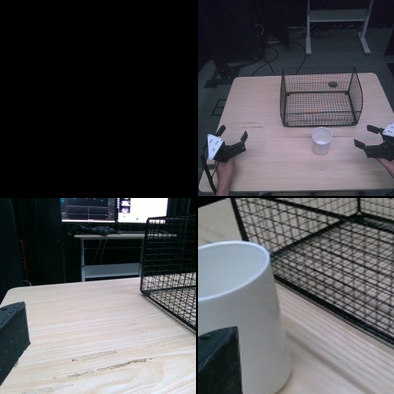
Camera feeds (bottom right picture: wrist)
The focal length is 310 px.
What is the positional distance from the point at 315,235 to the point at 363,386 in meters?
0.28

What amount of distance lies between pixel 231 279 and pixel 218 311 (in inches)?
2.74

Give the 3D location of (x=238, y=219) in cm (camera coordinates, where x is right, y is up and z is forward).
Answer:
(-6.5, 8.7, 37.2)

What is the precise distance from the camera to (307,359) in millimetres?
259

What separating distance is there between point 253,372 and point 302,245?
0.856 ft

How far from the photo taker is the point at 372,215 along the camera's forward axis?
47.5 cm

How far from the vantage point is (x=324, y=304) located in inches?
12.08

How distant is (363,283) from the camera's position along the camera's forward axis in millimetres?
330

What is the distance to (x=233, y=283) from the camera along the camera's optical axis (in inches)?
9.53

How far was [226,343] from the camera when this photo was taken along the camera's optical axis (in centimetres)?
8.7

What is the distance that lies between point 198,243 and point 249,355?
34.2cm

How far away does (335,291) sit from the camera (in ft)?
1.08

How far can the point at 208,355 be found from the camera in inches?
3.07

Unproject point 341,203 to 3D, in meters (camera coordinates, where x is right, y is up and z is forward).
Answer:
(0.082, 0.165, 0.551)

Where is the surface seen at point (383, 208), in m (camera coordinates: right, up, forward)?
(0.144, 0.143, 0.500)

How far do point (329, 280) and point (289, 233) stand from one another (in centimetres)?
15.7

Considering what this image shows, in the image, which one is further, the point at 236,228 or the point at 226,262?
the point at 236,228

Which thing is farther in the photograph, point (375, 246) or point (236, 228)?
point (236, 228)

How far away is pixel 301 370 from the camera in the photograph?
250mm

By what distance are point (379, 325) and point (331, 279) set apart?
98 millimetres

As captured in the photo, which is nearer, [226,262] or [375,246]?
[226,262]

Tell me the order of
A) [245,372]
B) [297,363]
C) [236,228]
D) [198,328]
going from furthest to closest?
[236,228], [297,363], [245,372], [198,328]

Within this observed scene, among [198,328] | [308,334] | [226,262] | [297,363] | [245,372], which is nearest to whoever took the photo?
[198,328]
